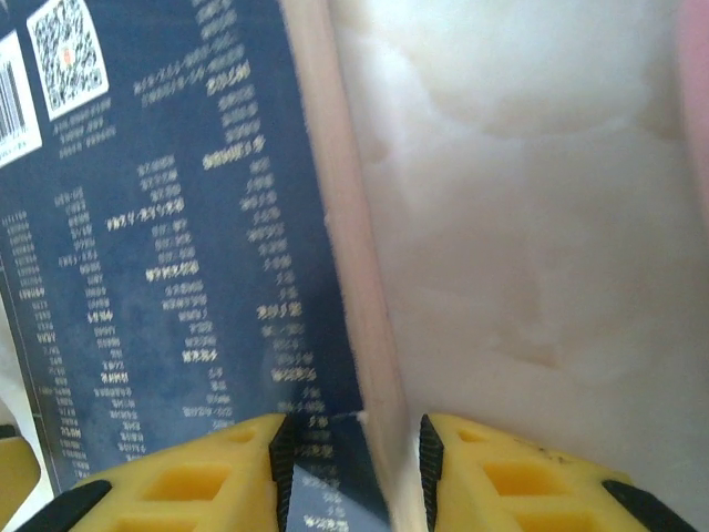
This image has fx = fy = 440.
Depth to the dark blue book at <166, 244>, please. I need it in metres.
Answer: 0.103 m
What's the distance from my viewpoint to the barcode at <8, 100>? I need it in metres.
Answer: 0.120 m
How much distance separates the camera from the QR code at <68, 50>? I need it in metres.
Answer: 0.107 m
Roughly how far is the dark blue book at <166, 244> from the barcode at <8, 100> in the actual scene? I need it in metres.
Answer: 0.068 m
